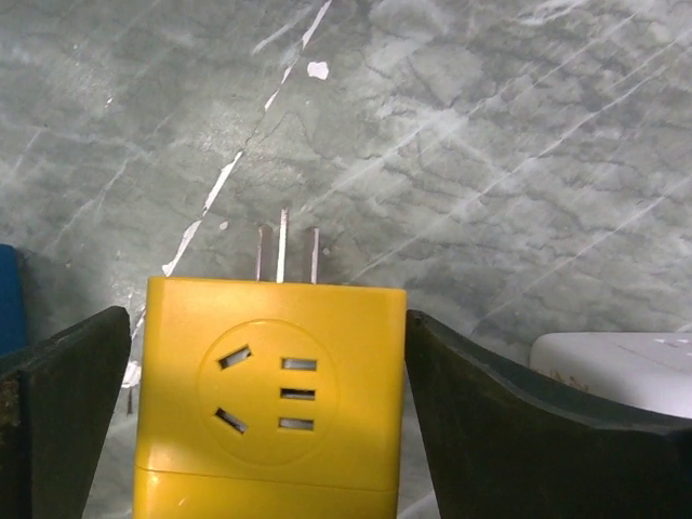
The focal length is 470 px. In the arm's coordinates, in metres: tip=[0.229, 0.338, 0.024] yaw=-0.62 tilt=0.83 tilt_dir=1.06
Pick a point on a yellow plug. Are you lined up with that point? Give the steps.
Yellow plug: at (271, 389)
Where the gripper would land if lowered vertically: (264, 316)
Gap right in the picture ≈ 0.010 m
Gap up in the picture ≈ -0.007 m
Picture right, in the arm's axes = (cos(yaw), sin(yaw)) = (cos(-0.62), sin(-0.62)) = (0.814, -0.581)
Picture up, in the arm's axes = (-sin(yaw), cos(yaw)) = (0.581, 0.814)
Move = gap right * picture right + gap up * picture up = 0.010 * (0.814, -0.581) + (-0.007) * (0.581, 0.814) = (0.004, -0.012) m
New position = tip + move = (0.229, 0.338) + (0.004, -0.012) = (0.233, 0.326) m
Length of the move = sqrt(0.004^2 + (-0.012)^2) = 0.013 m
Lined up (within 0.02 m)? 0.013 < 0.02, so yes
